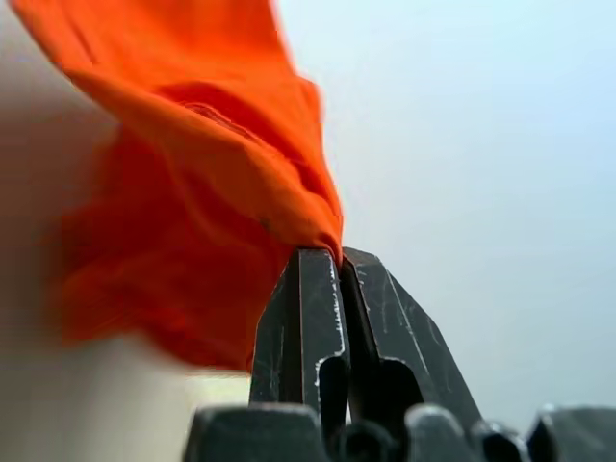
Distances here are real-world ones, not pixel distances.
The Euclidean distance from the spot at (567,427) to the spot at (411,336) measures 23 millimetres.
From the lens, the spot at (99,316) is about 160 millimetres away.
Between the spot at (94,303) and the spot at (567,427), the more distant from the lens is the spot at (94,303).
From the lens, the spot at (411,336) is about 62 millimetres away.
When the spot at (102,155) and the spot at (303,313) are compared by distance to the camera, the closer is the spot at (303,313).
